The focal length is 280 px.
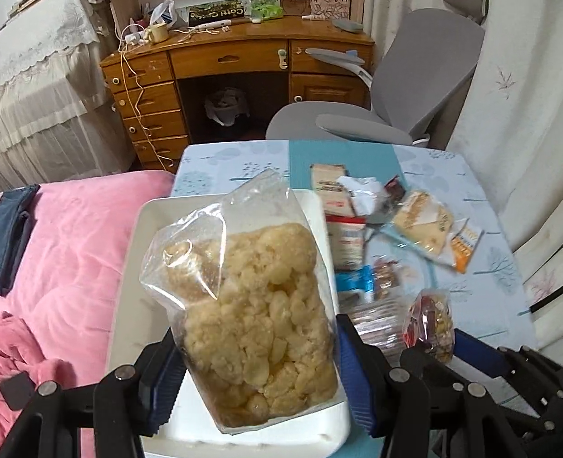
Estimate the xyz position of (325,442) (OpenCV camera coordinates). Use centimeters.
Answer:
(5.2, 22.3, 23.0)

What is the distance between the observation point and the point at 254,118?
165.2 centimetres

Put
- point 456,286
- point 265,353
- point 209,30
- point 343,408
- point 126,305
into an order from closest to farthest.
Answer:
point 265,353 → point 343,408 → point 126,305 → point 456,286 → point 209,30

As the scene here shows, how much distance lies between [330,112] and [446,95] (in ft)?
1.708

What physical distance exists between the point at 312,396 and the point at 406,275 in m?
0.335

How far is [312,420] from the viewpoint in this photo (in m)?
0.267

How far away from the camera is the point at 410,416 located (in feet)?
0.182

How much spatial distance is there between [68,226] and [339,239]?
2.254ft

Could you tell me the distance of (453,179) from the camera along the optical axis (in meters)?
0.513

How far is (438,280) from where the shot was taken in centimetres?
38.0

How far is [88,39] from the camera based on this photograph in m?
0.841

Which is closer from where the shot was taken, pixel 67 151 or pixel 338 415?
pixel 338 415

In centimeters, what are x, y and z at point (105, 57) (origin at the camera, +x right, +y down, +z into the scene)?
(-82.8, -86.2, 96.6)

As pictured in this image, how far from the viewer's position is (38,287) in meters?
0.490

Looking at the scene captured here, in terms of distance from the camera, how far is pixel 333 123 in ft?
1.863

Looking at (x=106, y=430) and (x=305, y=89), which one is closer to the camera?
(x=106, y=430)

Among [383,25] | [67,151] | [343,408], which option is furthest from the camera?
[67,151]

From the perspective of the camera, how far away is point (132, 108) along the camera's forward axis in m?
1.101

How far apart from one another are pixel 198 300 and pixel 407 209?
388 mm

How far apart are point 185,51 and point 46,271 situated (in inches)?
37.51

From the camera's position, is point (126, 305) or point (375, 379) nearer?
point (375, 379)

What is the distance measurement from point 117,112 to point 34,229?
87.5 cm

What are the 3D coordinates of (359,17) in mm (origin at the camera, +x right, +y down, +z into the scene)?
(390, -1002, 1007)
